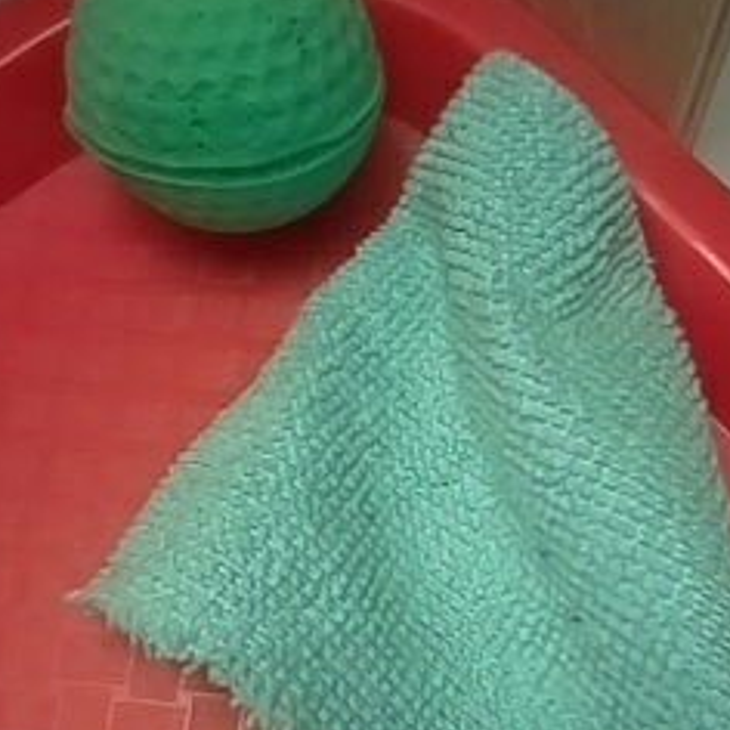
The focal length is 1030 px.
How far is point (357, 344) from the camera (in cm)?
12.6
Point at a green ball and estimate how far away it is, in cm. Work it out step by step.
Position in the image: (221, 47)
Endpoints: (69, 69), (382, 69)
Apparent size = 382 − 69 = 313 px
True size ≈ 3.9 cm
Depth = focal length × true size ÷ apparent size = 1030 × 3.9 ÷ 313 = 12.8 cm
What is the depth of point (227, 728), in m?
0.124
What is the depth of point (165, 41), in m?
0.121
